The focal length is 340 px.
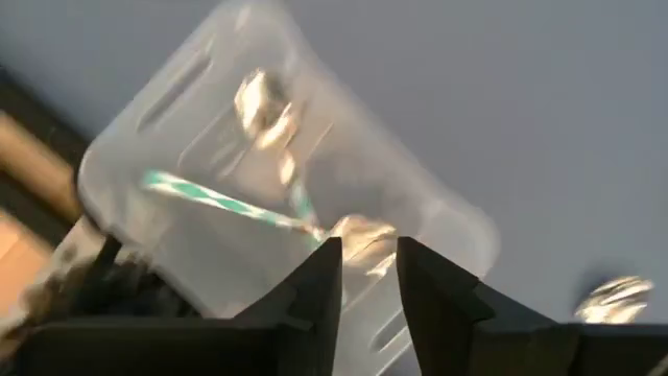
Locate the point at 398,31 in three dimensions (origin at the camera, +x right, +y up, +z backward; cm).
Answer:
(4.5, 11.7, -24.6)

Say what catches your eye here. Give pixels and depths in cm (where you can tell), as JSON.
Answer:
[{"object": "clear bin", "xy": [157, 115]}, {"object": "handle", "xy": [209, 198], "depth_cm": 25.0}, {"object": "silver spoon", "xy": [251, 209], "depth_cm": 25.3}]

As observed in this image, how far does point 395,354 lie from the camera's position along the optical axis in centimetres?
27.6

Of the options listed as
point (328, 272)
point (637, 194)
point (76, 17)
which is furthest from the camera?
point (637, 194)

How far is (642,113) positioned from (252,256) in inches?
12.82

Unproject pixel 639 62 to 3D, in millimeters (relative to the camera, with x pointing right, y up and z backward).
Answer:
(234, 100, -260)

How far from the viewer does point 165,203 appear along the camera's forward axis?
0.816 ft

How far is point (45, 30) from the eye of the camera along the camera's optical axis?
0.232m

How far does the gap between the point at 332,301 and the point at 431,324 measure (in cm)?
2.3

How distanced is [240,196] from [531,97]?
234 mm

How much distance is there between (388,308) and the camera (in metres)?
0.270

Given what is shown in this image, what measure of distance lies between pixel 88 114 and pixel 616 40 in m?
0.398

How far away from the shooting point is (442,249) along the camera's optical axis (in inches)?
10.53

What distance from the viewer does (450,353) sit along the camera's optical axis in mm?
67

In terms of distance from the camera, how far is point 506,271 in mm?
273

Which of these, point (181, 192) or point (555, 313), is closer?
point (181, 192)

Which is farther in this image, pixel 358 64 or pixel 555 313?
pixel 555 313

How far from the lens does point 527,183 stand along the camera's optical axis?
0.265m
